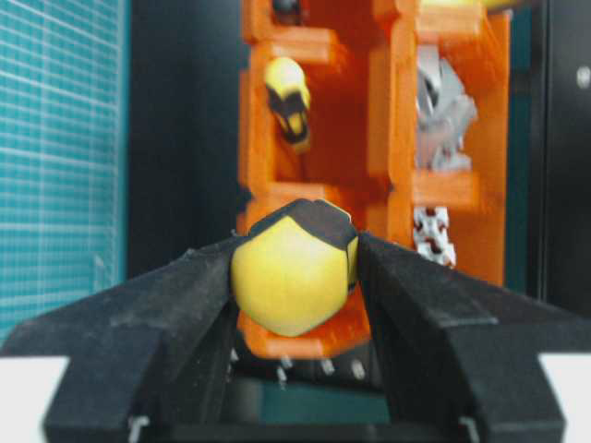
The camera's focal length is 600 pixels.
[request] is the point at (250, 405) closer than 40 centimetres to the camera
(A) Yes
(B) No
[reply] B
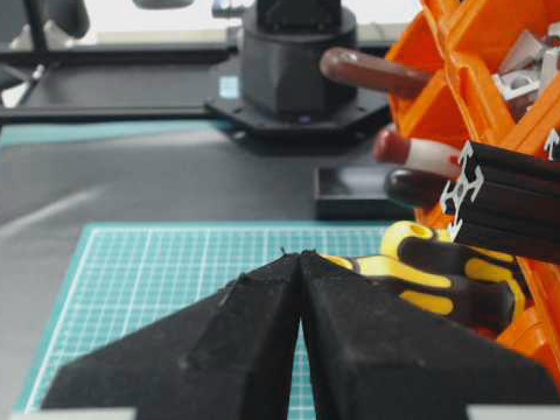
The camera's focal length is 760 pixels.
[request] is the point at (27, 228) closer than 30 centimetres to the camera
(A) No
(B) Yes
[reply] A
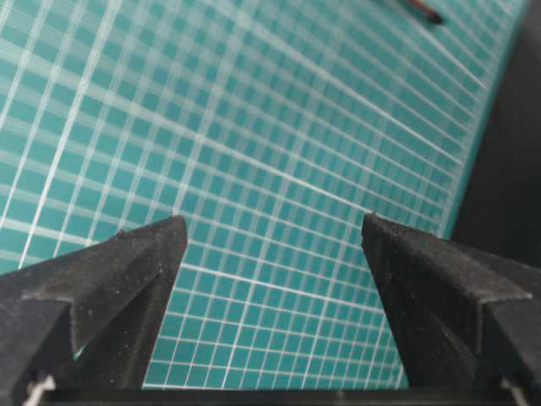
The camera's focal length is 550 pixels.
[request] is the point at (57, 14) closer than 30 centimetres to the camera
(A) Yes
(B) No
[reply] A
